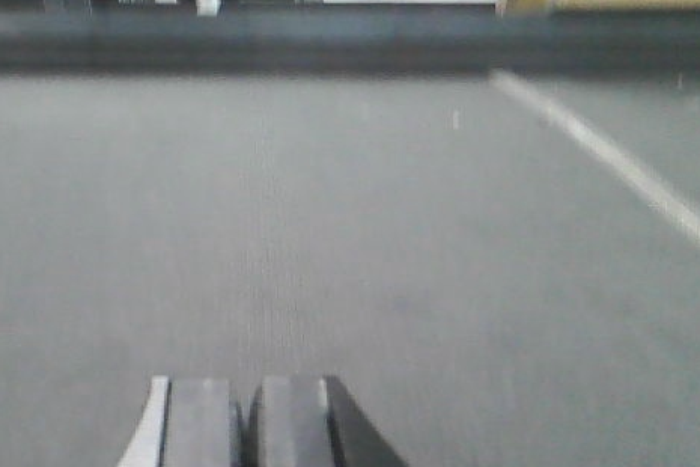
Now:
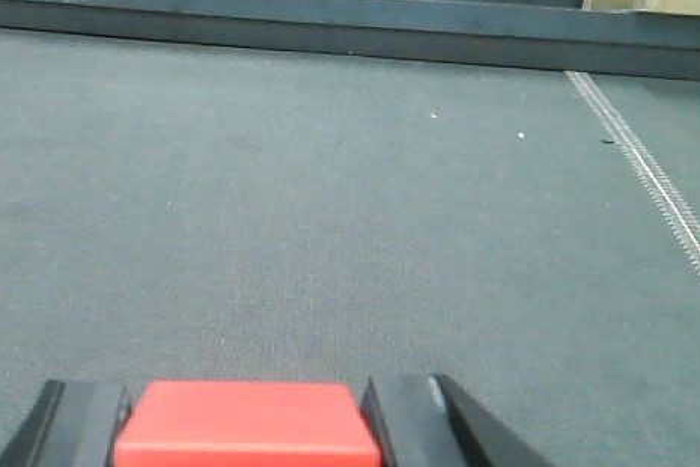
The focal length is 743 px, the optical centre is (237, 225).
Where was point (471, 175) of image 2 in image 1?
[412, 153]
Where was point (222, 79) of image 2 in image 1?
[144, 97]
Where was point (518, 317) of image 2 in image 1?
[483, 257]
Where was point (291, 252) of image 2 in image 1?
[228, 223]
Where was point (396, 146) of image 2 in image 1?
[331, 136]
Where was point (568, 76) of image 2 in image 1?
[493, 73]
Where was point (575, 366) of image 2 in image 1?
[554, 293]
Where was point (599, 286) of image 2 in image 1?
[563, 228]
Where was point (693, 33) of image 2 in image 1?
[606, 28]
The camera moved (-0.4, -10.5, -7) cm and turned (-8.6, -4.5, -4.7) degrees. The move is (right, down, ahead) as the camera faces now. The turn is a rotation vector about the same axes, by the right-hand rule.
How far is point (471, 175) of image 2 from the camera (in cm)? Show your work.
Match in image 1: (412, 153)
Lens distortion: small
Without the rotation = (412, 153) rotated by (8.6, 4.5, 4.7) degrees = (491, 53)
Parallax in y = 53 - 175 = -122 px
Pixels from centre = 53 - 225 = -172 px
Depth = (focal length · move down - pixels from centre · move ahead) / parallax = (743 · (-10.5) - (-172) · (-7)) / (-122) = (-7801.5 - 1204) / (-122) = -9005.5 / (-122) = 73.8 cm
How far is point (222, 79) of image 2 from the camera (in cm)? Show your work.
Match in image 1: (144, 97)
Lens distortion: small
Without the rotation = (144, 97) rotated by (8.6, 4.5, 4.7) degrees = (216, -26)
Parallax in y = -26 - 79 = -105 px
Pixels from centre = -26 - 225 = -251 px
Depth = (focal length · move down - pixels from centre · move ahead) / parallax = (743 · (-10.5) - (-251) · (-7)) / (-105) = (-7801.5 - 1757) / (-105) = -9558.5 / (-105) = 91.0 cm
